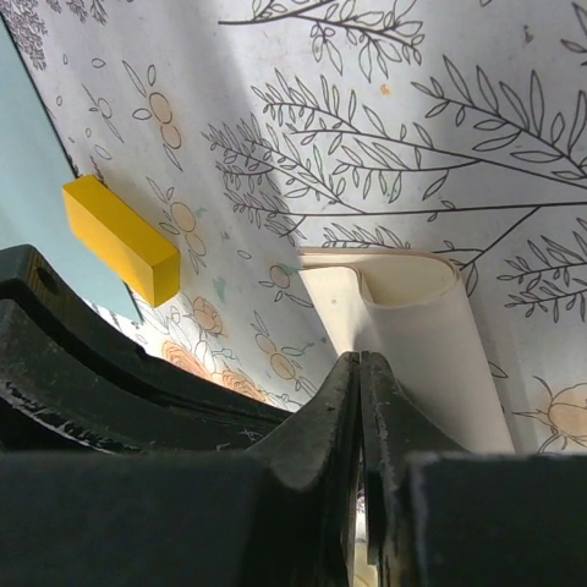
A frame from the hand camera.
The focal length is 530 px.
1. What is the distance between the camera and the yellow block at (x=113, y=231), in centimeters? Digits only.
18.7
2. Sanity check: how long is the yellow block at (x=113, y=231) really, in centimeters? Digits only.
5.5
